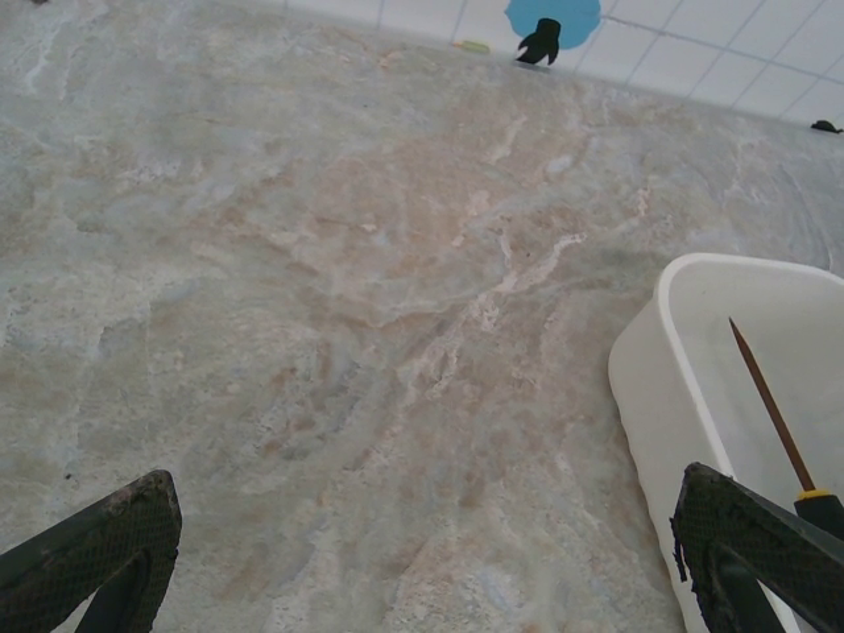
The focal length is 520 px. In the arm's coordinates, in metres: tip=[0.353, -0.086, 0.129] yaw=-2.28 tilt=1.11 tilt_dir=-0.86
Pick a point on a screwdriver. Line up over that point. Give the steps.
Screwdriver: at (819, 507)
Spot straight below the gripper: (330, 588)
Gap right in the image ≈ 0.223 m
Gap up in the image ≈ 0.038 m
Image right, in the arm's axes = (cos(yaw), sin(yaw)) = (cos(-2.28), sin(-2.28)) = (-0.651, -0.759)
Image up, in the arm's axes = (-sin(yaw), cos(yaw)) = (0.759, -0.651)
Move = gap right × image right + gap up × image up = 0.223 × (-0.651, -0.759) + 0.038 × (0.759, -0.651) = (-0.116, -0.194) m
Goal = tip + move = (0.353, -0.086) + (-0.116, -0.194) = (0.237, -0.280) m
Distance to move = √((-0.116)² + (-0.194)²) = 0.226 m
Lined up already (within 0.02 m)? 0.226 ≥ 0.02, so no
